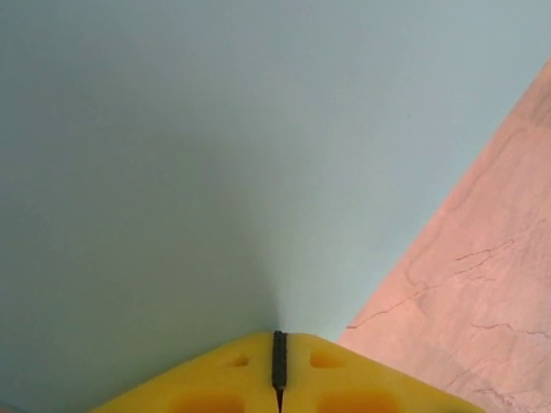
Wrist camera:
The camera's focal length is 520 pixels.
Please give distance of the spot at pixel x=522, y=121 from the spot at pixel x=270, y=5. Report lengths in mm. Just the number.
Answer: 87
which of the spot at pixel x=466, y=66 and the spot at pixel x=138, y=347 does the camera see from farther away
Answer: spot at pixel x=466, y=66
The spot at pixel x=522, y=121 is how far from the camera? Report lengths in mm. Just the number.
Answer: 129
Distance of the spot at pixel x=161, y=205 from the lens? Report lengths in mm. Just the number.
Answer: 70
